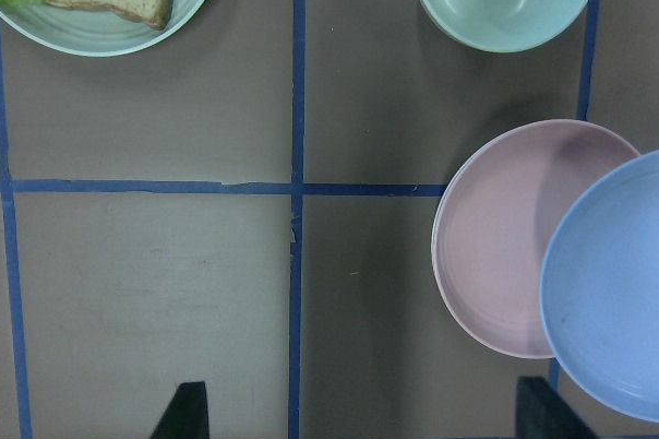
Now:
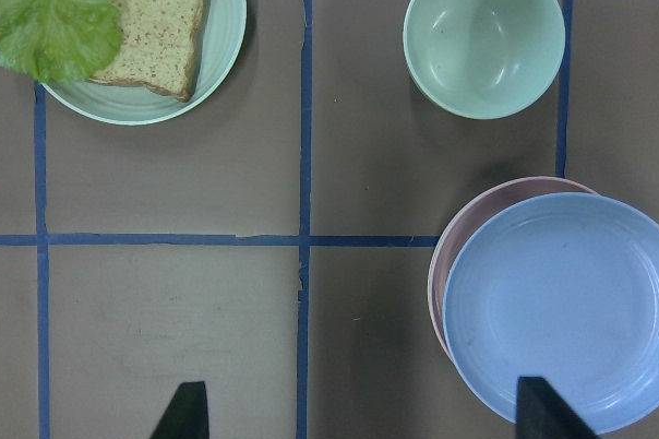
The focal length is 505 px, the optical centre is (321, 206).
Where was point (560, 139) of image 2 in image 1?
[585, 76]
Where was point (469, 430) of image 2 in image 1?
[470, 387]
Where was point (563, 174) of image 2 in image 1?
[586, 115]
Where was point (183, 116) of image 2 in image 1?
[158, 46]
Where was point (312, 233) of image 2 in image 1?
[306, 180]
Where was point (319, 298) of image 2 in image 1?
[313, 251]
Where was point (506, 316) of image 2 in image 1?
[515, 271]
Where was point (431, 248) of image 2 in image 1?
[437, 198]
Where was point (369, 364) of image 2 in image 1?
[366, 320]
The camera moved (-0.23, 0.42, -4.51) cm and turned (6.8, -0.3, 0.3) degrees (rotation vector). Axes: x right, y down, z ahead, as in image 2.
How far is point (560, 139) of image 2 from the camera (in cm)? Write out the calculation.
Match in image 1: (585, 76)
Lens distortion: small
Without the rotation = (585, 76) rotated by (-6.8, 0.3, -0.3) degrees = (582, 137)
Parallax in x = 582 − 560 = 22 px
Pixels from centre = 582 − 321 = 261 px
Depth = (focal length × move right − pixels from centre × move ahead) ÷ parallax = (505 × (-0.23) − 261 × (-4.51)) ÷ 22 = (-116.15 − (-1177.11)) ÷ 22 = 1060.96 ÷ 22 = 48.2 cm
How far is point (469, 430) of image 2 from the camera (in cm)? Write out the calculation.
Match in image 1: (470, 387)
Lens distortion: small
Without the rotation = (470, 387) rotated by (-6.8, 0.3, -0.3) degrees = (482, 457)
Parallax in y = 457 − 430 = 27 px
Pixels from centre = 457 − 206 = 251 px
Depth = (focal length × move down − pixels from centre × move ahead) ÷ parallax = (505 × 0.42 − 251 × (-4.51)) ÷ 27 = (212.1 − (-1132.01)) ÷ 27 = 1344.11 ÷ 27 = 49.8 cm
